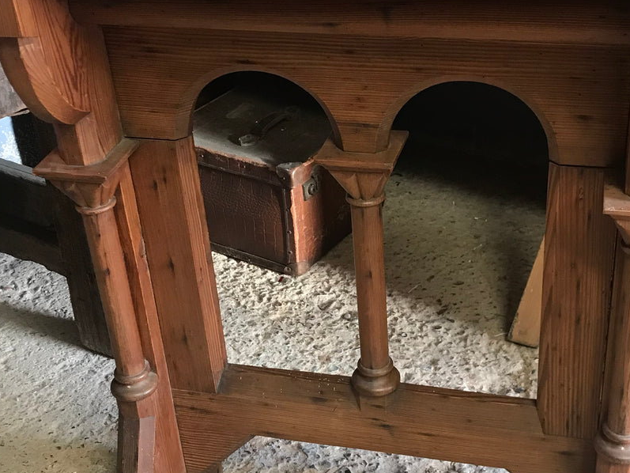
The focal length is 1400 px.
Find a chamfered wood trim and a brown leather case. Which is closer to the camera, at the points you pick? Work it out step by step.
Chamfered wood trim: at (390, 427), depth ≈ 156.6 cm
Brown leather case: at (268, 179), depth ≈ 205.4 cm
Compare the depths: 156.6 < 205.4
Closer to the camera: chamfered wood trim
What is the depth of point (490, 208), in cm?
231.5
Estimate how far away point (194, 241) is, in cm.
152.2
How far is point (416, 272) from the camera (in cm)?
213.2
